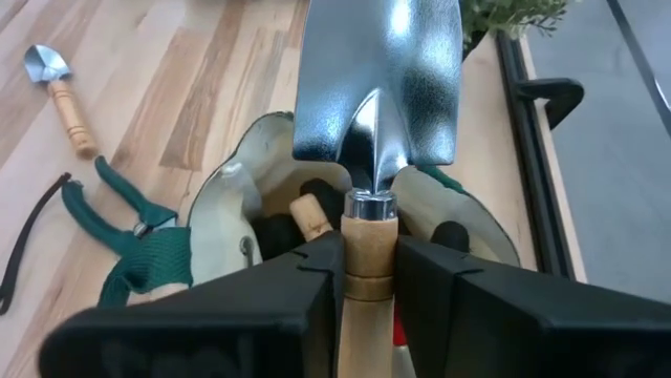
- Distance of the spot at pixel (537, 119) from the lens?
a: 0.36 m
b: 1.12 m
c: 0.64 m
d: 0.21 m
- a
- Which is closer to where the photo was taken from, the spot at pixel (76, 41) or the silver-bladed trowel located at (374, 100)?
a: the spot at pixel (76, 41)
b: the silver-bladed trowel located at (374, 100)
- b
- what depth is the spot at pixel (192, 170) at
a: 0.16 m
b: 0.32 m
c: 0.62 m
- b
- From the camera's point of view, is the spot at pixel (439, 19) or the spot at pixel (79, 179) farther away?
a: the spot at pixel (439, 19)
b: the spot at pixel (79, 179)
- b
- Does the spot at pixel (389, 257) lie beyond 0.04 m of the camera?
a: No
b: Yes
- b
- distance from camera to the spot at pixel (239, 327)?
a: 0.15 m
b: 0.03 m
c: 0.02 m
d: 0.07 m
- b
